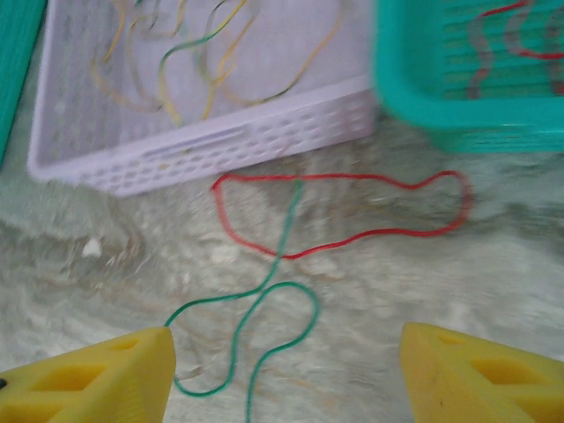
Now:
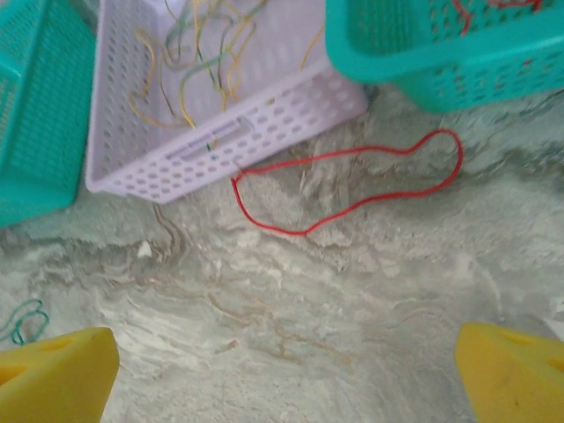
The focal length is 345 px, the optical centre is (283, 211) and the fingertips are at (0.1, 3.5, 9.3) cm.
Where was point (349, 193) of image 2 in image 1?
[345, 220]
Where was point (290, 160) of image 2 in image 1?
[282, 174]
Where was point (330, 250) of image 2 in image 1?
[318, 280]
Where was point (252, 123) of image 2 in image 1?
[253, 132]
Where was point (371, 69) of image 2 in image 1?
[423, 113]
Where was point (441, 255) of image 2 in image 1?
[436, 301]
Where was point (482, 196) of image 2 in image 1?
[482, 246]
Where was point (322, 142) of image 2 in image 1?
[319, 159]
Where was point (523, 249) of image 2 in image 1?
[518, 307]
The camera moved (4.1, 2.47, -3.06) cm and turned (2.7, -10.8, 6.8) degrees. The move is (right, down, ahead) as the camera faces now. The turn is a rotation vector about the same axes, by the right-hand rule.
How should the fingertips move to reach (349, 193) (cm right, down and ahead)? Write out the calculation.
In image 1: (345, 220)
Lens distortion: small
With the camera's turn undone = (345, 220) rotated by (-2.7, 10.8, -6.8) degrees = (417, 225)
Shift in x = 417 − 349 = 68 px
Pixels from centre = 417 − 283 = 134 px
Depth = (focal length × move right − pixels from centre × move ahead) / shift = (345 × 4.1 − 134 × (-3.06)) / 68 = (1414.5 − (-410.04)) / 68 = 1824.54 / 68 = 26.8 cm
Right of the camera = (x − centre x) × depth / focal length = (349 − 283) × 26.8 / 345 = 5.1 cm
Down from the camera = (y − centre y) × depth / focal length = (193 − 211) × 26.8 / 345 = -1.4 cm
From the fingertips = (right, down, depth) − fingertips = (5.1, -1.4, 26.8) − (0.1, 3.5, 9.3) = (5.0, -4.9, 17.5) cm
Would closing now pinch that exact spot? no
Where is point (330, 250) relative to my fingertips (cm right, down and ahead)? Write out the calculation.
In image 1: (318, 280)
Lens distortion: small
With the camera's turn undone = (318, 280) rotated by (-2.7, 10.8, -6.8) degrees = (396, 291)
Shift in x = 396 − 330 = 66 px
Pixels from centre = 396 − 283 = 113 px
Depth = (focal length × move right − pixels from centre × move ahead) / shift = (345 × 4.1 − 113 × (-3.06)) / 66 = (1414.5 − (-345.78)) / 66 = 1760.28 / 66 = 26.7 cm
Right of the camera = (x − centre x) × depth / focal length = (330 − 283) × 26.7 / 345 = 3.6 cm
Down from the camera = (y − centre y) × depth / focal length = (250 − 211) × 26.7 / 345 = 3.0 cm
From the fingertips = (right, down, depth) − fingertips = (3.6, 3.0, 26.7) − (0.1, 3.5, 9.3) = (3.5, -0.5, 17.4) cm
Would closing now pinch that exact spot? no
